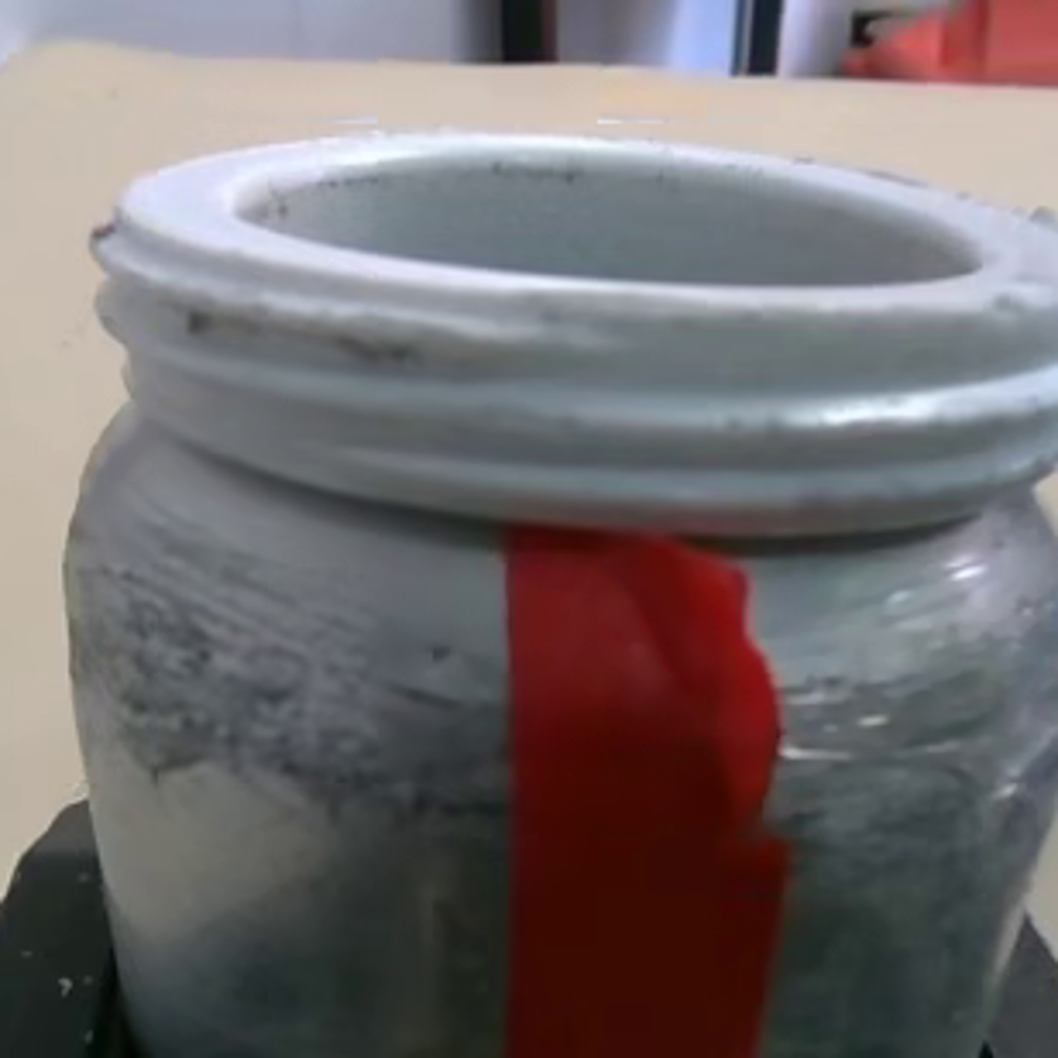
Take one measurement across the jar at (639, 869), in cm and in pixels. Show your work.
Real size ≈ 4.1 cm
Opposite edges: (94, 817), (1020, 906)
Size in pixels = √((1020 − 94)² + (906 − 817)²) = 930 px
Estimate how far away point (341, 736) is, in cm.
5.5
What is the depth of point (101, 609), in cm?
6.0
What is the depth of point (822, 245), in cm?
6.9
